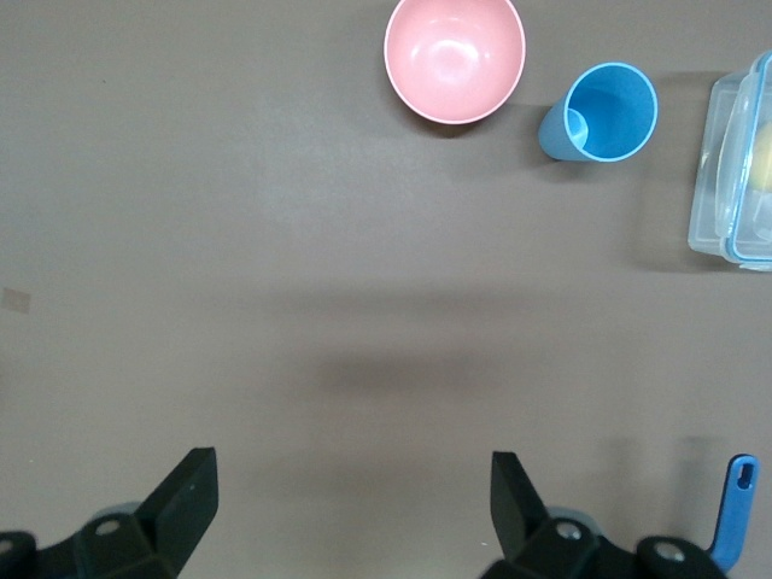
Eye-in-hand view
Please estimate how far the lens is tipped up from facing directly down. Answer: approximately 9 degrees
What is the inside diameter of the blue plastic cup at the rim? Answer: approximately 0.076 meters
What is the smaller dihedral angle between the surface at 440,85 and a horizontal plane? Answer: approximately 9 degrees
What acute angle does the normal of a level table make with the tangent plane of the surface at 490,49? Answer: approximately 51 degrees
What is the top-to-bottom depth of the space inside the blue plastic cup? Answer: approximately 0.100 meters
